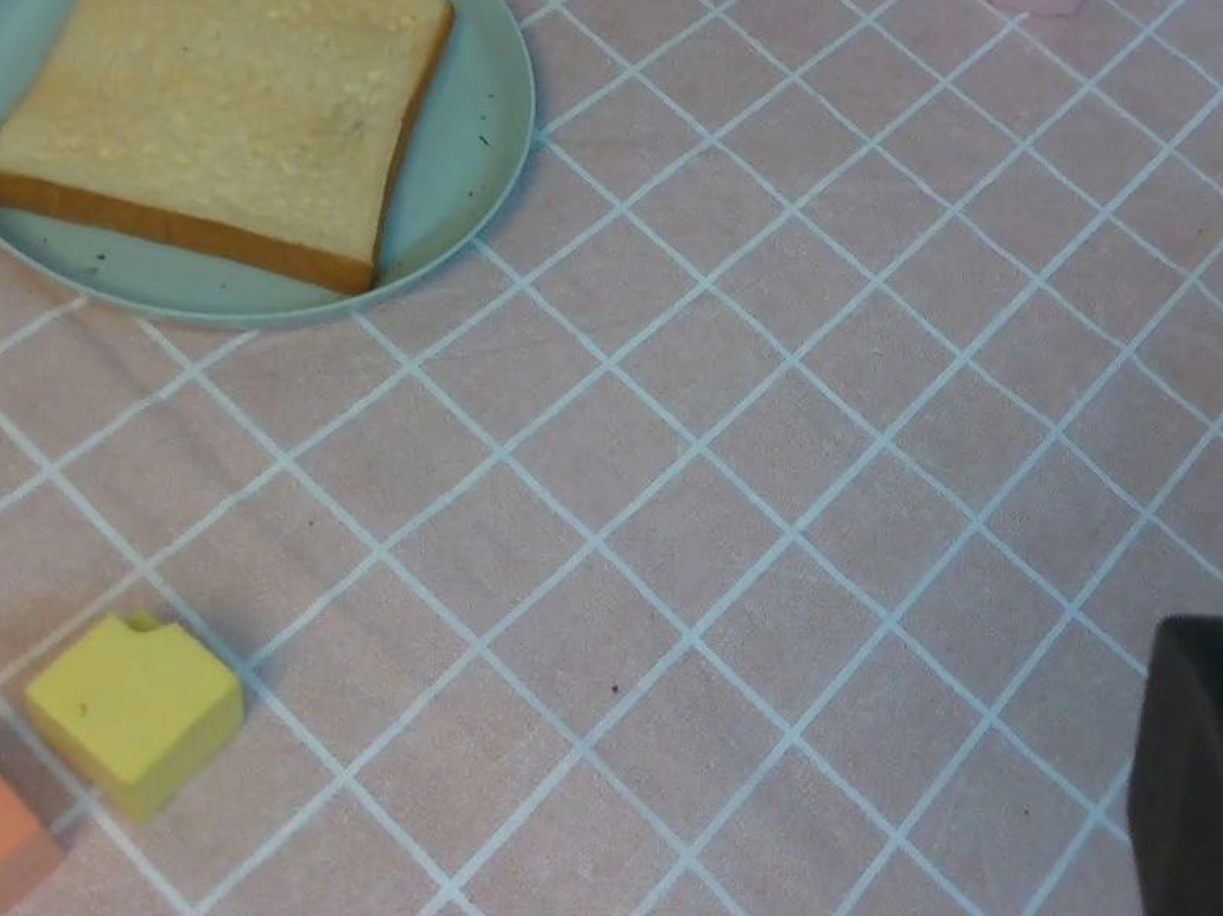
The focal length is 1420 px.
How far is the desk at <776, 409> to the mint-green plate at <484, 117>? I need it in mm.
158 millimeters
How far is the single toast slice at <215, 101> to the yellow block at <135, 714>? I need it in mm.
207 millimeters
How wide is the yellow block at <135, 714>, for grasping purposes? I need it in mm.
48 millimeters
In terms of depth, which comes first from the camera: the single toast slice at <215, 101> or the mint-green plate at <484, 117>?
The single toast slice
